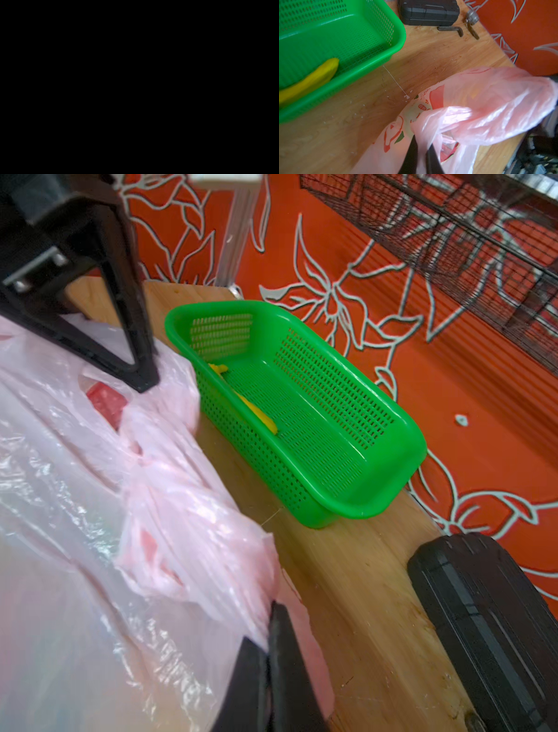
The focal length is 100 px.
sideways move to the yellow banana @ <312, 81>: 24.0 cm to the left.
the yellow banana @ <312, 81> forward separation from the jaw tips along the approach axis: 13.9 cm.
